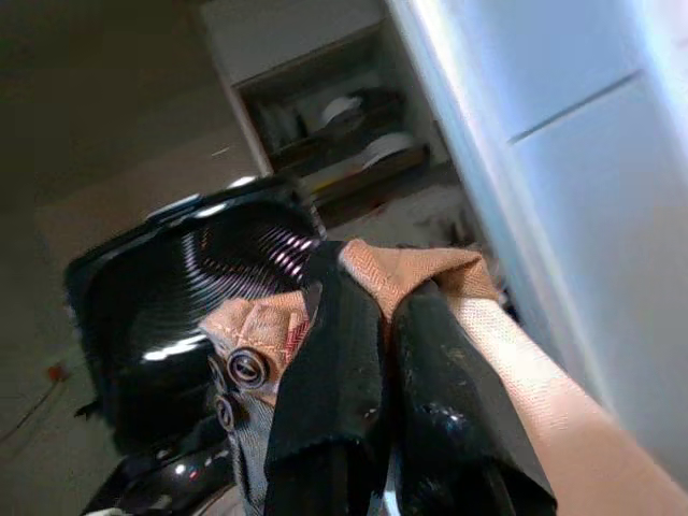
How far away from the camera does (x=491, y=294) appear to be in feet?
0.326

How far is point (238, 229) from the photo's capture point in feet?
2.804

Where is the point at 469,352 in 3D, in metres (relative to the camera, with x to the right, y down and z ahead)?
(0.019, 0.015, 0.064)

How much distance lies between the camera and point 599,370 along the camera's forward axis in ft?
0.986

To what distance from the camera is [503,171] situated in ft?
1.057

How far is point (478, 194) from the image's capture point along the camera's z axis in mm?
346

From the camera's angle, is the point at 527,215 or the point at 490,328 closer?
the point at 490,328

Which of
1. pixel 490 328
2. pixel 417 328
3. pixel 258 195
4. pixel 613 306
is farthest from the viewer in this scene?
pixel 258 195

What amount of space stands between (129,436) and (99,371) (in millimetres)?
138

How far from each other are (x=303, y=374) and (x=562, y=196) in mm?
263

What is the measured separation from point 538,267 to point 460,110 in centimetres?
13.1

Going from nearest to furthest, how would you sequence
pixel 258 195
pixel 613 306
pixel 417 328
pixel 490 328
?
pixel 417 328, pixel 490 328, pixel 613 306, pixel 258 195

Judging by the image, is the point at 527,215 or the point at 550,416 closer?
the point at 550,416

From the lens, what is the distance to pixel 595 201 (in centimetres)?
24.9

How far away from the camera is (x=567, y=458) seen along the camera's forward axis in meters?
0.080

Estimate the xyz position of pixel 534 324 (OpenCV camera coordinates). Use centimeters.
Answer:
(15.7, 5.9, 35.5)

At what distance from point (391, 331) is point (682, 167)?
7.68 inches

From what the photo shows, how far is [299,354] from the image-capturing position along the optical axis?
0.065 m

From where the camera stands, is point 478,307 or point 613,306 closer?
point 478,307

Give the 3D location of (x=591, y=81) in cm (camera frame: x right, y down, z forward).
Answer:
(13.1, -9.0, 22.8)

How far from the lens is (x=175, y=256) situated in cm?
84.2

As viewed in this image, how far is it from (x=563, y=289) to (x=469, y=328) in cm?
24.5

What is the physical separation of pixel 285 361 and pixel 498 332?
0.047 m
